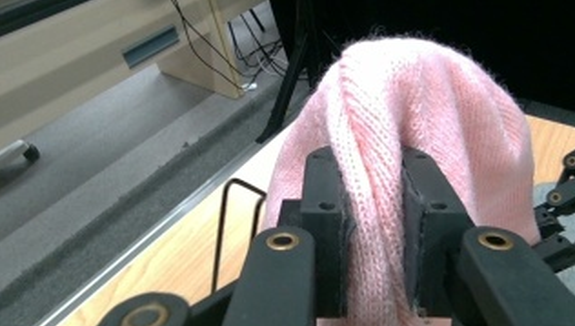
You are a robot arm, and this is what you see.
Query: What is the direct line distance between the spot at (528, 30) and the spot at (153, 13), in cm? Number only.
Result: 118
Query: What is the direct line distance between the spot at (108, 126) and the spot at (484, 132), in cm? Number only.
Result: 180
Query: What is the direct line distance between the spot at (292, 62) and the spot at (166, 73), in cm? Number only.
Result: 83
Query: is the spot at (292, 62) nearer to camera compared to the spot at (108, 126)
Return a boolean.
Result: True
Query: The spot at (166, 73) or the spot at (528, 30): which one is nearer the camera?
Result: spot at (528, 30)
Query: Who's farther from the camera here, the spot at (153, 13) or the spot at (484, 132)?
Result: spot at (153, 13)
